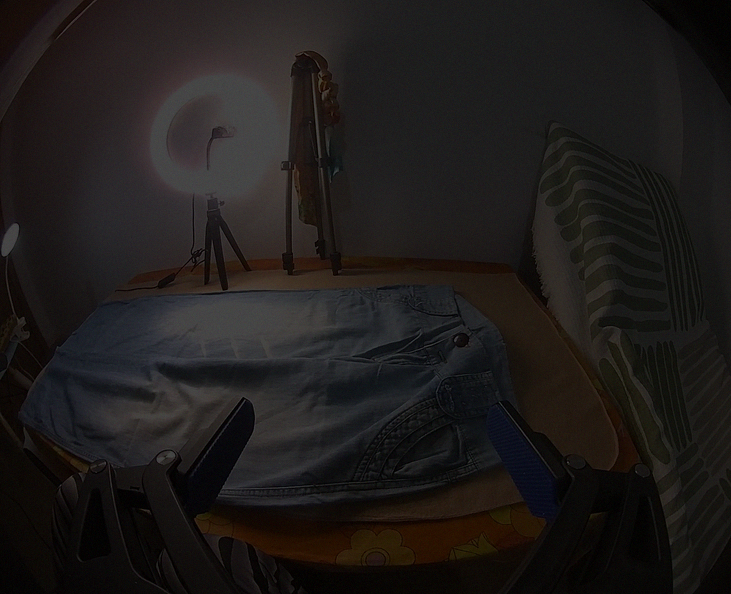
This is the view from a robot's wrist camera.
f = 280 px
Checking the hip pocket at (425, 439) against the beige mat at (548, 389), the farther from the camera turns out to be the beige mat.
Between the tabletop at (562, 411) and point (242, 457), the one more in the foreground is point (242, 457).
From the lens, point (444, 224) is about 65.4 cm away.
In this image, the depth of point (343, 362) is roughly 36.8 cm.
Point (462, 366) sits 34.8 cm from the camera.
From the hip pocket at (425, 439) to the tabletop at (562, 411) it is 20.5 cm.
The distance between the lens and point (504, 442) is 9.2 cm.
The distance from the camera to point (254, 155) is 55.2 cm.
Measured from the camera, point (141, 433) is 25.9 cm away.
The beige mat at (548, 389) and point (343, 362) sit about 29.7 cm from each other.
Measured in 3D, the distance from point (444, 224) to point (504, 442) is 63.8 cm.
